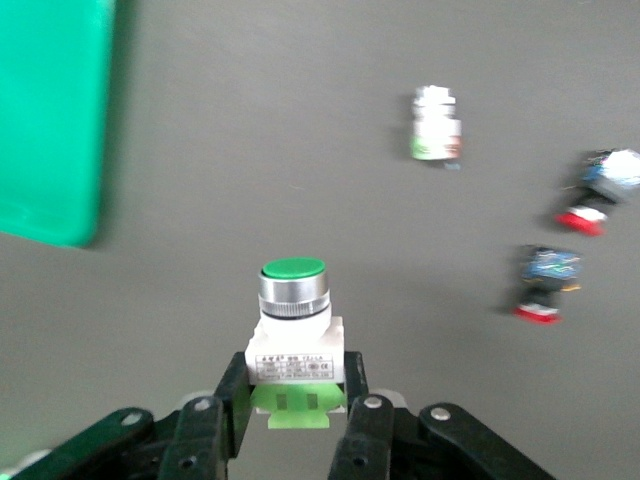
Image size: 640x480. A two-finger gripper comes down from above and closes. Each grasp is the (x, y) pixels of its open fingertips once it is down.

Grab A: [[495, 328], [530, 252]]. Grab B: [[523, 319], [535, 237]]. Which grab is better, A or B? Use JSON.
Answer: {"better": "B", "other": "finger_hits_object"}

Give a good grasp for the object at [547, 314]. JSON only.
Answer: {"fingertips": [[524, 318], [560, 240]]}

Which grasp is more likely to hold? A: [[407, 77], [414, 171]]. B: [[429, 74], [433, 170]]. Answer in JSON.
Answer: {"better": "B", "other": "slips"}

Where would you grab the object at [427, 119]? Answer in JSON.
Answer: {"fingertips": [[404, 126], [459, 121]]}

